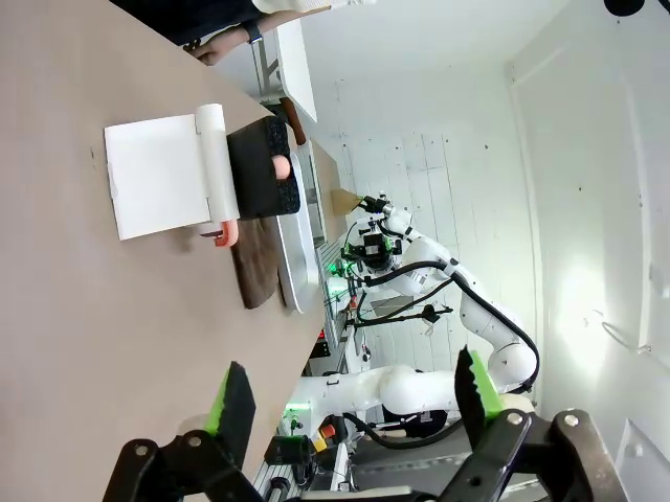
Prompt: distance camera the cloth seen at [254, 274]
(a) 117 centimeters
(b) 58 centimeters
(c) 237 centimeters
(d) 29 centimeters
Response: (b) 58 centimeters

Prompt: Would you say point [567, 289] lies more than 200 centimeters from where the camera is?
(a) Yes
(b) No
Response: (a) Yes

Prompt: Distance of point [50, 66] from the lens?
(a) 37 centimeters
(b) 20 centimeters
Response: (b) 20 centimeters

